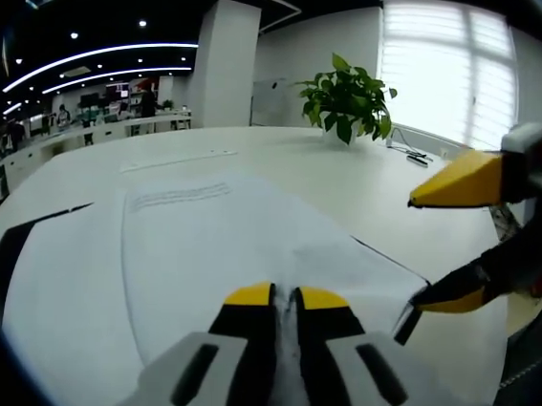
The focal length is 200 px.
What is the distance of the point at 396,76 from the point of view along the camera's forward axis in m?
1.637

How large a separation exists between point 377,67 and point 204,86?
7.331 feet

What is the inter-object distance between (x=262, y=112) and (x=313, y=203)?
11.353ft

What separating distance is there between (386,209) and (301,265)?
0.609 feet

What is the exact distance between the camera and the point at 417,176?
0.458 metres

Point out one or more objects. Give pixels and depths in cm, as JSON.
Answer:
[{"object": "page", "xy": [217, 224], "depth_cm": 18.3}, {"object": "potted plant", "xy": [346, 99], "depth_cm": 59.4}]

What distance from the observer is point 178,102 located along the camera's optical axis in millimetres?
5713

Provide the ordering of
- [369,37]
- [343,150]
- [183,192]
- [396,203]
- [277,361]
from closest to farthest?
[277,361] → [183,192] → [396,203] → [343,150] → [369,37]

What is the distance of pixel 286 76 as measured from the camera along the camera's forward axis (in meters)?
2.937

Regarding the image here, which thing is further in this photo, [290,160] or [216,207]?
[290,160]

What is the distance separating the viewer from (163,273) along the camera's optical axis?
0.121m

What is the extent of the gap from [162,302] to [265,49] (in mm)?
4423

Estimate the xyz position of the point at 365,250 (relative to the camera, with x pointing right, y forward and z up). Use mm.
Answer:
(81, 156, -42)

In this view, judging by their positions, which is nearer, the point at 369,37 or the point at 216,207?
the point at 216,207

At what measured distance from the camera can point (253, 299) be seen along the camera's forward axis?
8.7 centimetres

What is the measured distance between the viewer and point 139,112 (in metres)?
3.285

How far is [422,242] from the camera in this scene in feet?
0.598

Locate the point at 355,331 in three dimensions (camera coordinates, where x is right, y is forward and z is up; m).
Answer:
(0.032, 0.062, -0.051)
